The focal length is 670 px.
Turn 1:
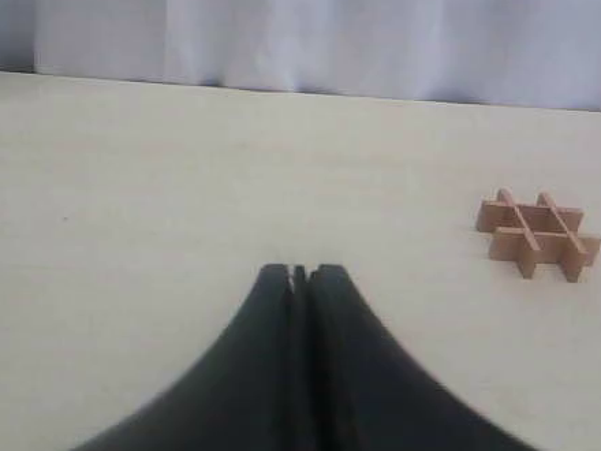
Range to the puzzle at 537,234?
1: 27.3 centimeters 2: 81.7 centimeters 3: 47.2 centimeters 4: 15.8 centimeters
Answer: 3
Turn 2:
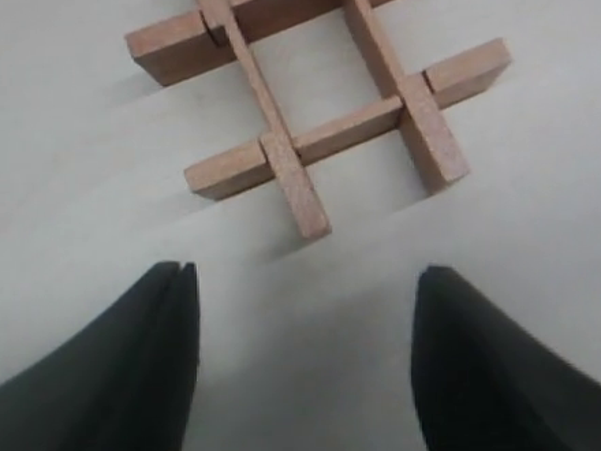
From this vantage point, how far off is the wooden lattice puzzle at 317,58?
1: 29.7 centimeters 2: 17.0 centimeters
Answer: 2
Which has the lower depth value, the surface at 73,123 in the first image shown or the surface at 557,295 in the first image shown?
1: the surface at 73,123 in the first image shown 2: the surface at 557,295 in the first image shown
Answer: 2
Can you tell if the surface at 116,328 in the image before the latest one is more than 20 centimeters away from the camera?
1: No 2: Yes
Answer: 2
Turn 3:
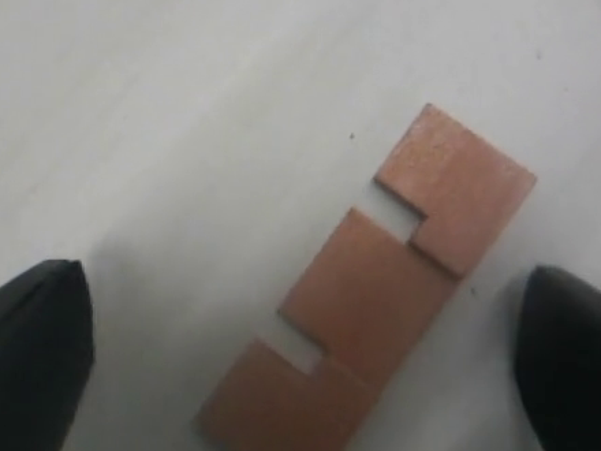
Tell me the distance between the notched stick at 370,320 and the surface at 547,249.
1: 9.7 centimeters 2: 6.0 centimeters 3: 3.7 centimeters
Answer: 3
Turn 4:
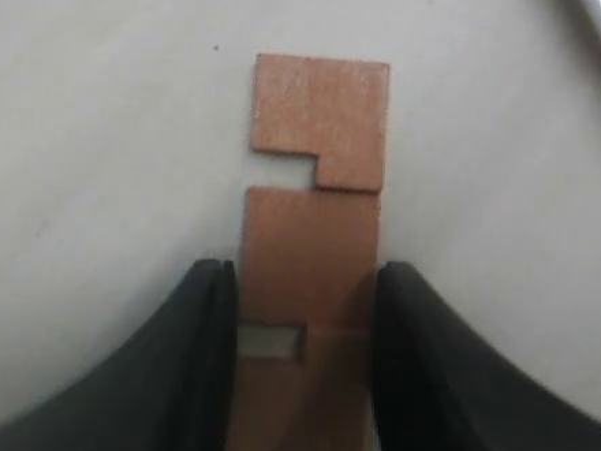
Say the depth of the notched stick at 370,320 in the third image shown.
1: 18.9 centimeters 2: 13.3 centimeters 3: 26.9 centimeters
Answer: 2
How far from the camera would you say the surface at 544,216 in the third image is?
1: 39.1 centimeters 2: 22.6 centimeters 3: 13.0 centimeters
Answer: 3
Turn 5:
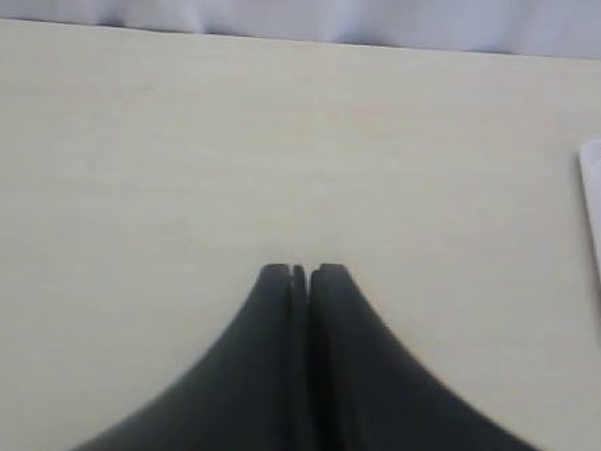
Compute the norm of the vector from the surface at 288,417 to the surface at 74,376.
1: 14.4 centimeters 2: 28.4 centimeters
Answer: 2
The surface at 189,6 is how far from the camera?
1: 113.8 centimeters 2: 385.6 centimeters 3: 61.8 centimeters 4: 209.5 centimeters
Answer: 3
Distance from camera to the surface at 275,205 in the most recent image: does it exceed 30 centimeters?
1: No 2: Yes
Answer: 2
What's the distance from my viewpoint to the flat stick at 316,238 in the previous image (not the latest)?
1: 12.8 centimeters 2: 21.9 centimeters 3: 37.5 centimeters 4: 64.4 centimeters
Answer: 1
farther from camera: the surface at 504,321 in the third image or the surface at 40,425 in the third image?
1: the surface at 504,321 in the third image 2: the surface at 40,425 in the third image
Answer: 1
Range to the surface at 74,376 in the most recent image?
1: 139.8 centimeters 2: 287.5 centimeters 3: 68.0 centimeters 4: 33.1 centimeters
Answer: 4
